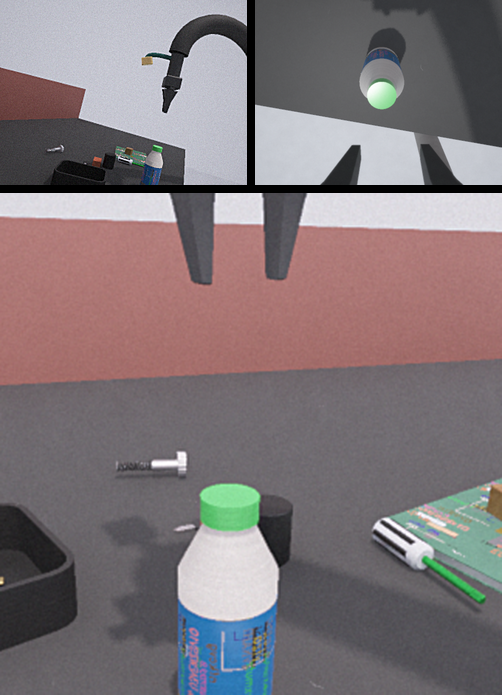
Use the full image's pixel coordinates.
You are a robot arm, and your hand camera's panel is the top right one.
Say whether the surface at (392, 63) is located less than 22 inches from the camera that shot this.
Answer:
yes
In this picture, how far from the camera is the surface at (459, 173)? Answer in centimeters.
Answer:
150.8 centimeters
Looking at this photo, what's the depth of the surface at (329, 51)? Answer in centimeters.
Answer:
37.8 centimeters
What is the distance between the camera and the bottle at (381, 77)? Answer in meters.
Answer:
0.263 meters
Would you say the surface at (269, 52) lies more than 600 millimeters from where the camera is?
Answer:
no
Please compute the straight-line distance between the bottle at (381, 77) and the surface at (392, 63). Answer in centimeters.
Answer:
3.3 centimeters
